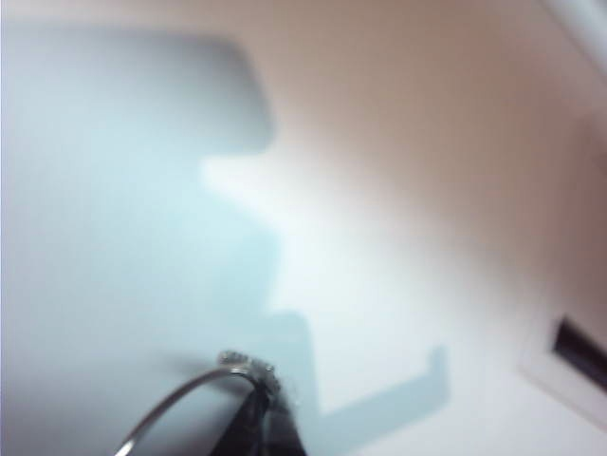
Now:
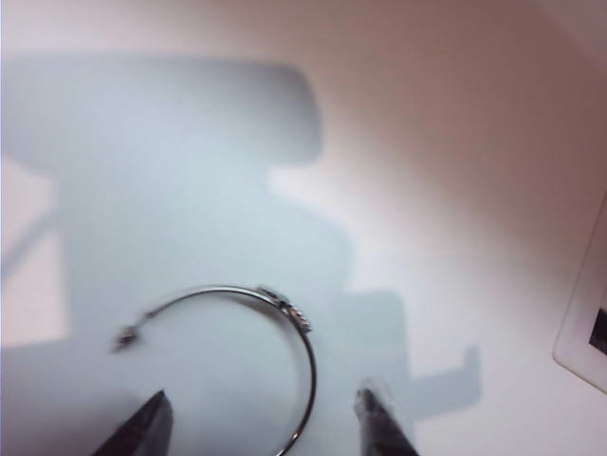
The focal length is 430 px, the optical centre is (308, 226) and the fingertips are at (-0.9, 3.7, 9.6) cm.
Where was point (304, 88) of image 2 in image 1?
[246, 67]
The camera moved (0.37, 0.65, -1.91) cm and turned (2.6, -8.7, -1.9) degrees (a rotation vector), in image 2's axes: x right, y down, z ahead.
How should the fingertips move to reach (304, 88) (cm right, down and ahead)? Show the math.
Match in image 1: (246, 67)
Lens distortion: small
With the camera's turn undone = (246, 67) rotated by (-2.6, 8.7, 1.9) degrees = (317, 89)
Shift in x = 317 - 304 = 13 px
Pixels from centre = 317 - 308 = 9 px
Depth = (focal length × move right - pixels from centre × move ahead) / shift = (430 × 0.37 - 9 × (-1.91)) / 13 = (159.1 - (-17.19)) / 13 = 176.29 / 13 = 13.6 cm
Right of the camera = (x - centre x) × depth / focal length = (304 - 308) × 13.6 / 430 = -0.1 cm
Down from the camera = (y - centre y) × depth / focal length = (88 - 226) × 13.6 / 430 = -4.4 cm
From the fingertips = (right, down, depth) - fingertips = (-0.1, -4.4, 13.6) - (-0.9, 3.7, 9.6) = (0.8, -8.1, 4.0) cm
Between the fingers? no
